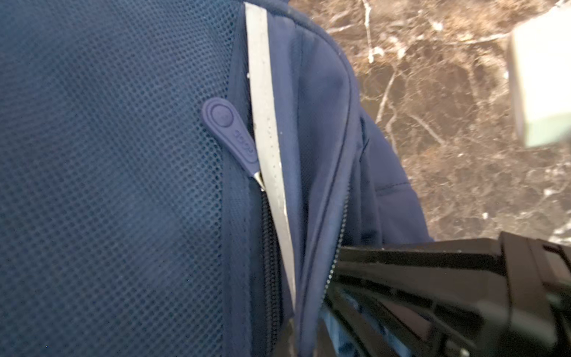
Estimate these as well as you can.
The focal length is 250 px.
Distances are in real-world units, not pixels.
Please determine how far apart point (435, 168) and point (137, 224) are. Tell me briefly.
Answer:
Just about 7.9 in.
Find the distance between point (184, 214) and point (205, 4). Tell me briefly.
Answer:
Around 3.4 in, point to point.
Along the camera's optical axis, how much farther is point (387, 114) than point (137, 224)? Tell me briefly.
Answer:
4.1 in behind.
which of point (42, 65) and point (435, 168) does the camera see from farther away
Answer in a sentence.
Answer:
Point (435, 168) sits farther back.
